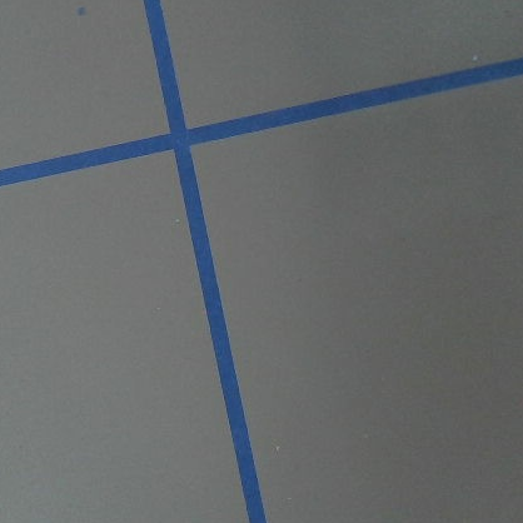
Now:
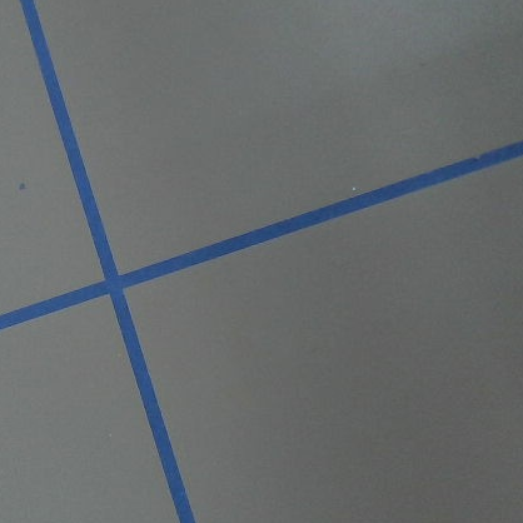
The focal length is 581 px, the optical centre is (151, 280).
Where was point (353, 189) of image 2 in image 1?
[474, 58]
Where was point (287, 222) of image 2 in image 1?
[391, 88]
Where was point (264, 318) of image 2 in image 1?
[350, 197]
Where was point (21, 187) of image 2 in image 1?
[82, 11]
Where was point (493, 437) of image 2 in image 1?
out of view
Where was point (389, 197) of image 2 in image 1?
[515, 72]
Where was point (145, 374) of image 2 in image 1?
[205, 246]
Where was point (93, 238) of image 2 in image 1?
[161, 82]
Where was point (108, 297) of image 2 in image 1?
[171, 153]
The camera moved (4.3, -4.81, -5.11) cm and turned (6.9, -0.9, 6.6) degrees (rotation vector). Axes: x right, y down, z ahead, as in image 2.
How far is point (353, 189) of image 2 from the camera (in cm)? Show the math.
In image 1: (474, 58)
Lens distortion: small
With the camera's turn undone = (474, 58) rotated by (-6.9, 0.9, -6.6) degrees = (450, 99)
Shift in x = 450 − 353 = 97 px
Pixels from centre = 450 − 151 = 299 px
Depth = (focal length × move right − pixels from centre × move ahead) ÷ shift = (581 × 4.3 − 299 × (-5.11)) ÷ 97 = (2498.3 − (-1527.89)) ÷ 97 = 4026.19 ÷ 97 = 41.5 cm
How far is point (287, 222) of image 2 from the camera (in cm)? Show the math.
In image 1: (391, 88)
Lens distortion: small
With the camera's turn undone = (391, 88) rotated by (-6.9, 0.9, -6.6) degrees = (374, 136)
Shift in x = 374 − 287 = 87 px
Pixels from centre = 374 − 151 = 223 px
Depth = (focal length × move right − pixels from centre × move ahead) ÷ shift = (581 × 4.3 − 223 × (-5.11)) ÷ 87 = (2498.3 − (-1139.53)) ÷ 87 = 3637.83 ÷ 87 = 41.8 cm
